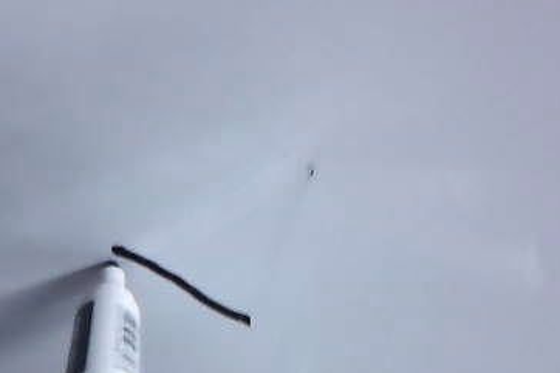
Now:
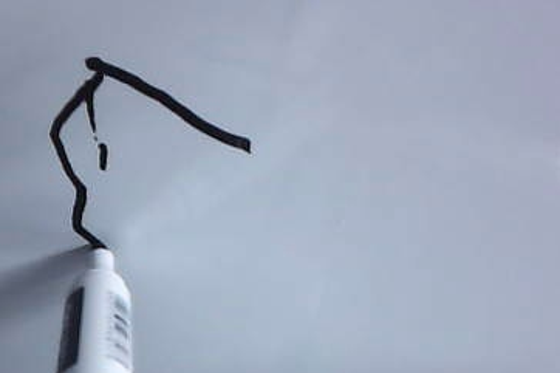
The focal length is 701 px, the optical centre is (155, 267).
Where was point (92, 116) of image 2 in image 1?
hidden
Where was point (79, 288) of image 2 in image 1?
moved
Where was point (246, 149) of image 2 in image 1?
[246, 321]
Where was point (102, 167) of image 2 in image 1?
hidden
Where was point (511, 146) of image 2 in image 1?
[466, 337]
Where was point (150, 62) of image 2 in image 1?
[167, 252]
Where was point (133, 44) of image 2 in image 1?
[153, 237]
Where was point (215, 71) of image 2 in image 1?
[221, 263]
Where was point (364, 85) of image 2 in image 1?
[344, 283]
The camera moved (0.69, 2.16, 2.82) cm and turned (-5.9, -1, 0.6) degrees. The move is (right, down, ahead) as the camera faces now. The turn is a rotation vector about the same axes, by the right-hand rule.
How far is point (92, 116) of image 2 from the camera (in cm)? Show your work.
Same point in image 1: hidden, so can't triangulate
Depth: about 16.4 cm
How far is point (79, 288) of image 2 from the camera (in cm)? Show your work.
Same point in image 1: it moved, so can't triangulate
Depth: about 15.5 cm
